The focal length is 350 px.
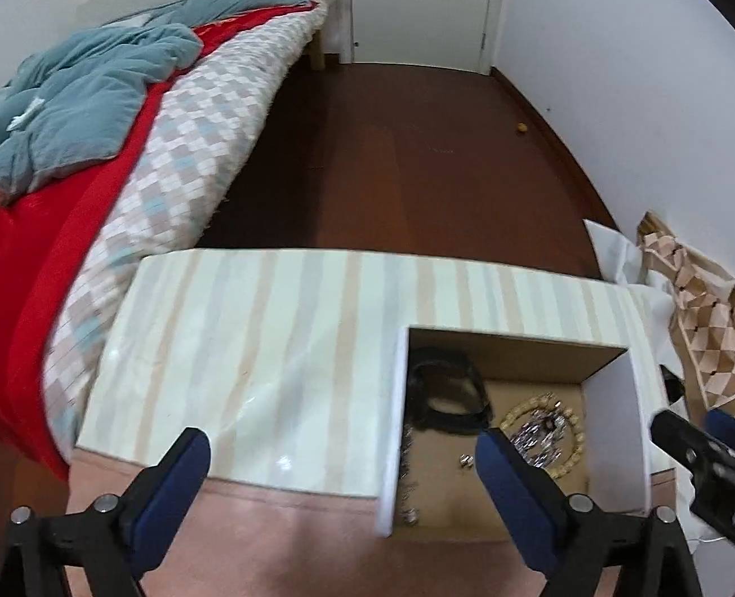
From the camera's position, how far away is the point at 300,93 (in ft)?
4.91

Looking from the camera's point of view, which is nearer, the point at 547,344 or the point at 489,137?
the point at 547,344

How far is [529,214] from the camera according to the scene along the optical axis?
3.419 ft

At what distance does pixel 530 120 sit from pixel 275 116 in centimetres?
124.0

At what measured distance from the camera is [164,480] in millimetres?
68

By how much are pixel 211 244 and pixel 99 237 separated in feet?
2.10

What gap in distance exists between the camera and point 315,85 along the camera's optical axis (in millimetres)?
1562

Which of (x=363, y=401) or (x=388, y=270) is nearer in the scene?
(x=363, y=401)

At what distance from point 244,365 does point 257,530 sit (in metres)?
0.13

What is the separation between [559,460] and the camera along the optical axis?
0.22 m

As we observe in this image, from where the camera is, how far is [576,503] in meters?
0.06

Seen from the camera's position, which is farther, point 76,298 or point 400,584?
point 76,298

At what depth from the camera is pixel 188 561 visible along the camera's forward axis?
0.550 ft

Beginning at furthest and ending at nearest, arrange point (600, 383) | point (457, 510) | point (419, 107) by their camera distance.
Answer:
point (419, 107) → point (600, 383) → point (457, 510)

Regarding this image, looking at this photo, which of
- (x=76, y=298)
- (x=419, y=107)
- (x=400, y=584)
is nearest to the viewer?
(x=400, y=584)

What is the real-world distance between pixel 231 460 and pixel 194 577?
0.10m

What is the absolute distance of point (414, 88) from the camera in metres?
1.57

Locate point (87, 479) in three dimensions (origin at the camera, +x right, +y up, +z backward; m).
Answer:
(-0.235, -0.148, -0.189)

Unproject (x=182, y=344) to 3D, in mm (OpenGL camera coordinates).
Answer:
(-158, -38, -265)

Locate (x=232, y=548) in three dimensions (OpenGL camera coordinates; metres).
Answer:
(-0.092, -0.172, -0.179)

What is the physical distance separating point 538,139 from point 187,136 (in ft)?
4.94

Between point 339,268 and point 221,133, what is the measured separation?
335 mm

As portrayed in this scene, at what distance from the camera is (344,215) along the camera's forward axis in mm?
986
